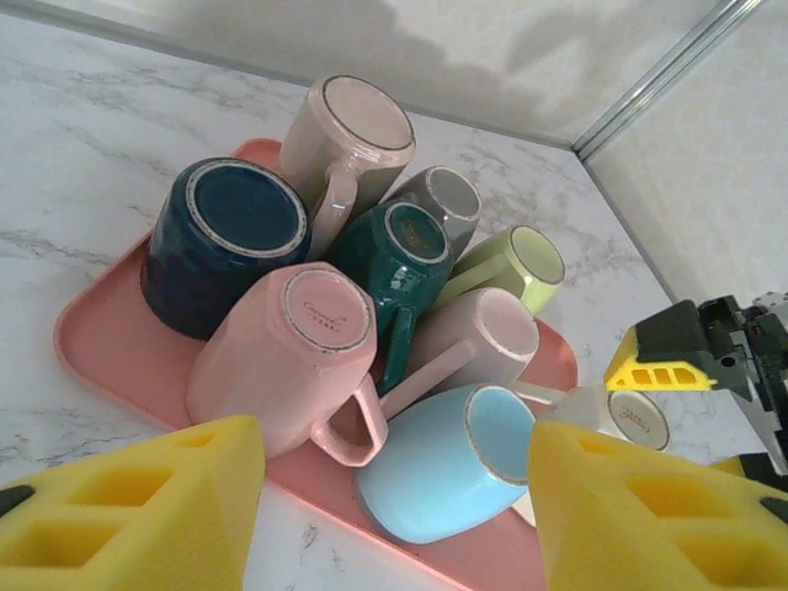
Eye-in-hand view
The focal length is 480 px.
> Wrist camera view: which way, up or down, to aim the gripper at the light blue mug at (450, 468)?
down
> The light blue mug at (450, 468) sits on which side of the fingers, left or right?
right
> The handle at (351, 454) is the target. How far do I shift sideways and vertically to align? (Unit: cm) Use signs: + is left and up.
2.9, -16.0
> The pink mug at (288, 357), left or right of the fingertips, and how much? (Unit: cm) Use signs: + is left.
4.9
> How big is the sideways gap from the hand to the pink tray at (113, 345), and which way? (Unit: cm) Positive means left.
16.7
> What's the along-axis gap between the gripper tips and the handle at (351, 454)? (Unit: cm)
14.0
> What's the along-axis gap between the gripper tips and the light blue mug at (450, 468)? (Unit: cm)
10.6
